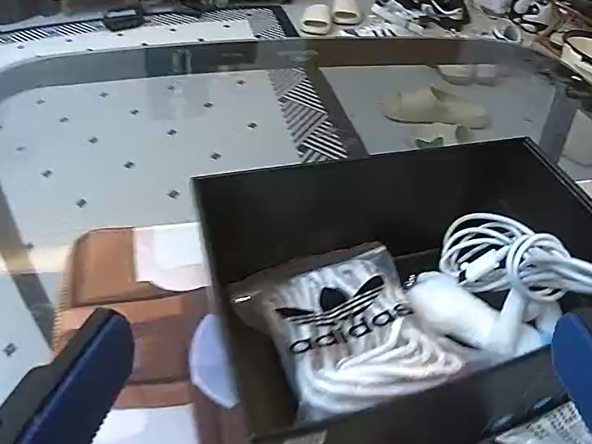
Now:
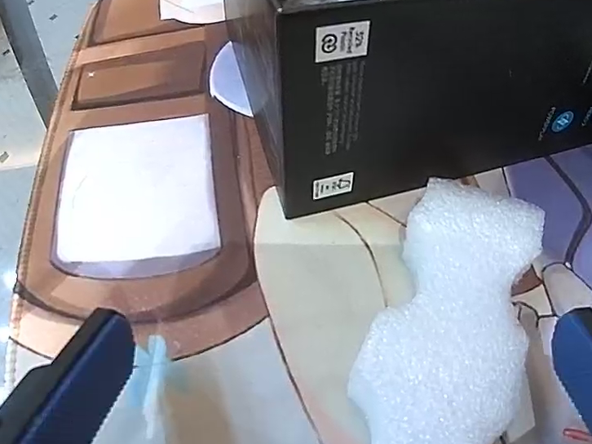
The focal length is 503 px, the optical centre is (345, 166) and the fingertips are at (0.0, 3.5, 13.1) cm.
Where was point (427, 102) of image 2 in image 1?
[382, 443]
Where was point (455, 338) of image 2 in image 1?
out of view
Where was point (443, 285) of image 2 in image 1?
out of view
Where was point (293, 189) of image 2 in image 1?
out of view
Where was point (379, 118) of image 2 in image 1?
out of view
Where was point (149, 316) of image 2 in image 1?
out of view
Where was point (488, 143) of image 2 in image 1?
out of view
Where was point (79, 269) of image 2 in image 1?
out of view
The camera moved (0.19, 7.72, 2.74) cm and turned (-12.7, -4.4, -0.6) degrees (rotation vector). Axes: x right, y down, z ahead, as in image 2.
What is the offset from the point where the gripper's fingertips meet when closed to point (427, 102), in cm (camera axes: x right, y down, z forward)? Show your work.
Match in image 1: (382, 443)
Lens distortion: too large to triangulate
Estimated depth ≈ 13.8 cm
Right of the camera = (x − centre x) × depth ÷ focal length = (427 − 345) × 13.8 ÷ 503 = 2.2 cm
Down from the camera = (y − centre y) × depth ÷ focal length = (102 − 166) × 13.8 ÷ 503 = -1.8 cm
From the fingertips = (right, down, depth) − fingertips = (2.2, -1.8, 13.8) − (0.0, 3.5, 13.1) = (2.2, -5.3, 0.7) cm
Between the fingers? no
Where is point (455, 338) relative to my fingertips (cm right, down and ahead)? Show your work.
Match in image 1: out of view, so can't triangulate
Estimated depth ≈ 11.1 cm
Right of the camera ≈ 2.6 cm
Down from the camera ≈ 4.0 cm
From the fingertips = (right, down, depth) − fingertips = (2.6, 4.0, 11.1) − (0.0, 3.5, 13.1) = (2.6, 0.5, -2.0) cm
Between the fingers? maybe
